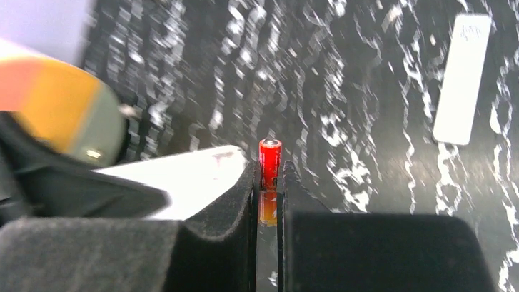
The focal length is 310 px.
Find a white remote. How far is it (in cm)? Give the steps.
Pixel: (460, 87)
Edges: (449, 143), (473, 14)
Span in the image = √((473 − 449)² + (143 − 14)²) = 131 px
True span ≈ 16.0 cm
Depth = focal length × true span ÷ span in the image = 310 × 16.0 ÷ 131 = 37.9 cm
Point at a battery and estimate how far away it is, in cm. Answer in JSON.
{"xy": [270, 146], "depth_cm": 14.0}
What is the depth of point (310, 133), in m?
0.42
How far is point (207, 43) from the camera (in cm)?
53.0
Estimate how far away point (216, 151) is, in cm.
26.5
